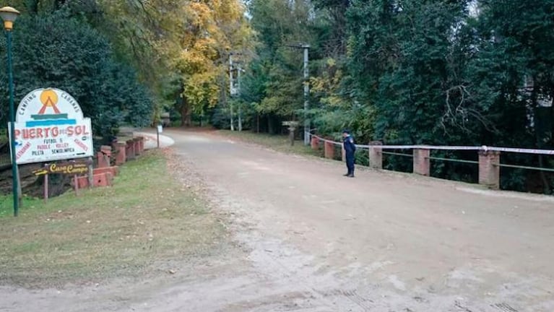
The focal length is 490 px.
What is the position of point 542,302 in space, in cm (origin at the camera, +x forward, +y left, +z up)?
(450, -242, -134)

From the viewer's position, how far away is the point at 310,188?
11.6 m

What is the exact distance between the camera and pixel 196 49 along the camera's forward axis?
45.3m

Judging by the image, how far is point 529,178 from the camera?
17281mm

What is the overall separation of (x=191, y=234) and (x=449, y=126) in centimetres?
1184

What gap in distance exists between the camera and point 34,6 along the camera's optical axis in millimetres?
19609

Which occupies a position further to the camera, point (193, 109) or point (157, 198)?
point (193, 109)

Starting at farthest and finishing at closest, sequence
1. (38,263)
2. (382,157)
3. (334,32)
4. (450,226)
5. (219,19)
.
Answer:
1. (219,19)
2. (334,32)
3. (382,157)
4. (450,226)
5. (38,263)

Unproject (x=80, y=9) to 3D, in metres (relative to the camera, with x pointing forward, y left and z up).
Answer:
(20.78, 8.28, 6.20)

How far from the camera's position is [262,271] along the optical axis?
5535 millimetres

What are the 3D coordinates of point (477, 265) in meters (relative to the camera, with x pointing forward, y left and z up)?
(5.59, -2.28, -1.24)

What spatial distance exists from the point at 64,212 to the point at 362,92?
13362mm

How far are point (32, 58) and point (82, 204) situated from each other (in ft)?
27.6

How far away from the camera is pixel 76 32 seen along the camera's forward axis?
55.6 feet

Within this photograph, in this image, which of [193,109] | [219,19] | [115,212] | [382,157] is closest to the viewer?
[115,212]

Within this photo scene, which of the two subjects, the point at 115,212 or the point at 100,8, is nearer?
the point at 115,212

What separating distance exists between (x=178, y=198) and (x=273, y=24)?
24.6 meters

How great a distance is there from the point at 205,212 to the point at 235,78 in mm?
39539

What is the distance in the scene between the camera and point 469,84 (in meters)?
15.3

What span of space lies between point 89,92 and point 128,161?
4640 millimetres

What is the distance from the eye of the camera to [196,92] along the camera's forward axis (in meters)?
47.9

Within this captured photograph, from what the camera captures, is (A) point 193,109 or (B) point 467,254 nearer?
(B) point 467,254

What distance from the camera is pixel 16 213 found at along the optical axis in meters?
10.1
